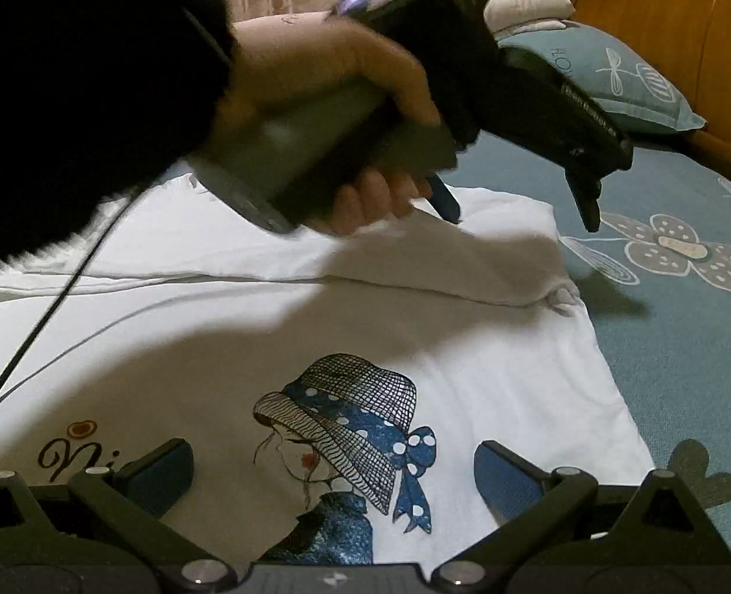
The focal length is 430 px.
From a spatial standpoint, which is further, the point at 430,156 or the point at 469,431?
the point at 430,156

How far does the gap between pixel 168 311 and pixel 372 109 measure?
14.9 cm

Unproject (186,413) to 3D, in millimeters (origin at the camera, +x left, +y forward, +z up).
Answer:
(71, 160, -46)

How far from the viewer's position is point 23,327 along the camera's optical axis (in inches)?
8.46

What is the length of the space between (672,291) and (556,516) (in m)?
0.243

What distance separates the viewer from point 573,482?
0.081 m

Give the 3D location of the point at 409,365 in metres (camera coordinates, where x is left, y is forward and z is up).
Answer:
(-0.019, 0.182, -0.029)

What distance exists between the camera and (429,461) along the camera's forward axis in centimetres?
14.1

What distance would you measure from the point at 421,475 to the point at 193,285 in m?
0.174

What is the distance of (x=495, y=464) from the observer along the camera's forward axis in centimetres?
11.7

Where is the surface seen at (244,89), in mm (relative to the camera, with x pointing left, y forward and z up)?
(40, 136, 73)

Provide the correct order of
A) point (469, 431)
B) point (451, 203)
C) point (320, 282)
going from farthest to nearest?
point (451, 203), point (320, 282), point (469, 431)

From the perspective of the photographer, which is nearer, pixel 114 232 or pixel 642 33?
pixel 114 232

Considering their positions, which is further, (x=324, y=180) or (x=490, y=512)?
(x=324, y=180)

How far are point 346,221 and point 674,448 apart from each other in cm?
16.4

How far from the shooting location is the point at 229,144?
0.141 metres

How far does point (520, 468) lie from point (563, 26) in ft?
2.975

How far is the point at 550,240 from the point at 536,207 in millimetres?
68

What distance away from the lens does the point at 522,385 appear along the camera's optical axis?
0.168 meters

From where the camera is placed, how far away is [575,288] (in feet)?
0.709

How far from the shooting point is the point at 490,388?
0.168m

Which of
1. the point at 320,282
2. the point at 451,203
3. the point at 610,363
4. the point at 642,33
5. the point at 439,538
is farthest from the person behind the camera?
the point at 642,33

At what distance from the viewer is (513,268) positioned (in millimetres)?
239
